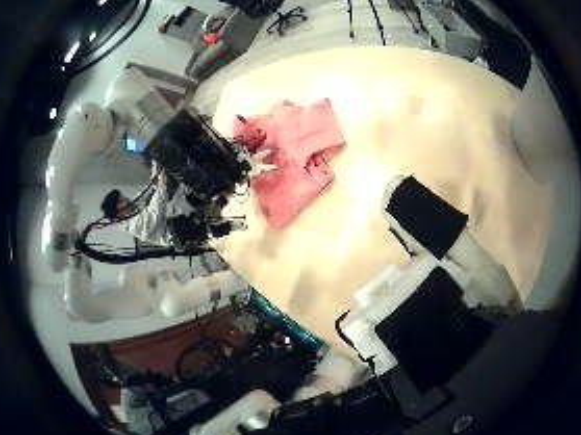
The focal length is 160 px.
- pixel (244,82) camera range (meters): 0.51
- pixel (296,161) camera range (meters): 0.34
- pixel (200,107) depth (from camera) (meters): 2.52
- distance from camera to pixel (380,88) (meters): 0.24
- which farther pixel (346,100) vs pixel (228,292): pixel (228,292)
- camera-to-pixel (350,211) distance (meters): 0.30
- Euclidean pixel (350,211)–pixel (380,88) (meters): 0.28
